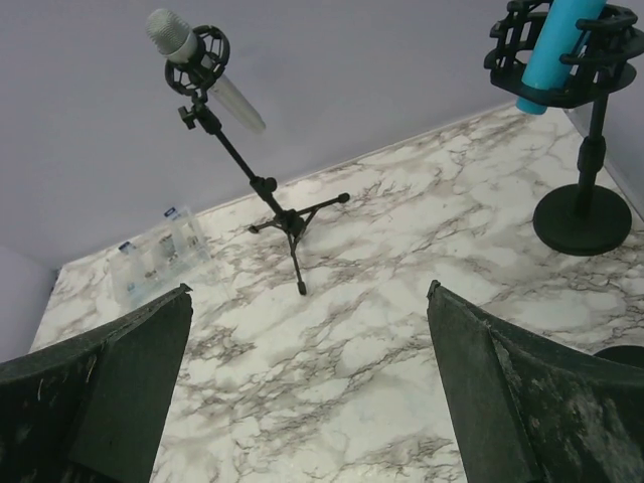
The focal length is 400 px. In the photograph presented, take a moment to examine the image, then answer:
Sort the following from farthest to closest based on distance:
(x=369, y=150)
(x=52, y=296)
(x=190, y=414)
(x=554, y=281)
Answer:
(x=52, y=296) → (x=369, y=150) → (x=190, y=414) → (x=554, y=281)

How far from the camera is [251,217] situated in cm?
78.0

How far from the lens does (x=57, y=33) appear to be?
0.552 metres

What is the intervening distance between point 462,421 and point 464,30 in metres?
0.629

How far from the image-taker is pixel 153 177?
773 millimetres

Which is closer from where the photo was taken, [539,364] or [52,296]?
[539,364]

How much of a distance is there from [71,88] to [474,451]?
2.423 ft

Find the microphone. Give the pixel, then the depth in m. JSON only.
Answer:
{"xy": [185, 48], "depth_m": 0.469}

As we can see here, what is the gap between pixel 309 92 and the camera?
65.4cm

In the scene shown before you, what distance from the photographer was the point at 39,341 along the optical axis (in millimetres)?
829

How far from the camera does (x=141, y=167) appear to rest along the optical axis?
0.750m

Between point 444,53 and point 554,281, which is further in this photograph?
point 444,53

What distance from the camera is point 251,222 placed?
0.772 meters

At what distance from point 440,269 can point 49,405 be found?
21.20 inches

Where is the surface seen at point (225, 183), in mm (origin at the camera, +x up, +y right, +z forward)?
(121, -200, 798)

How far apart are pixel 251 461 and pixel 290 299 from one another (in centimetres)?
23.5

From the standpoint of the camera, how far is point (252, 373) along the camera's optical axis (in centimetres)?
58.9

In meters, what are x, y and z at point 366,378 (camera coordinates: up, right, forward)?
(-0.178, 0.055, 0.520)
